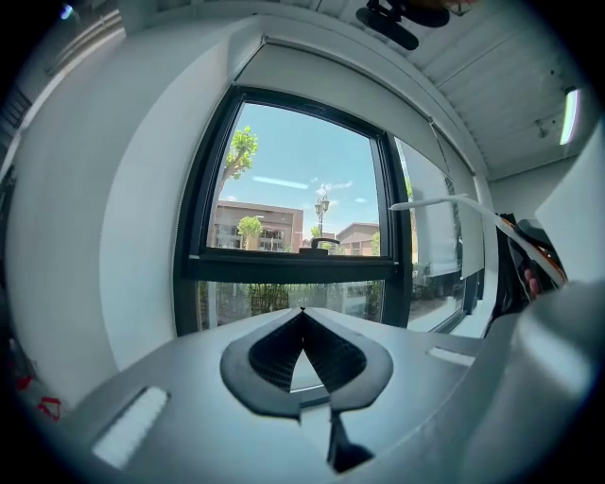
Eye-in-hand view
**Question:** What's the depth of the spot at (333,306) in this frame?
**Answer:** ~53.4 cm

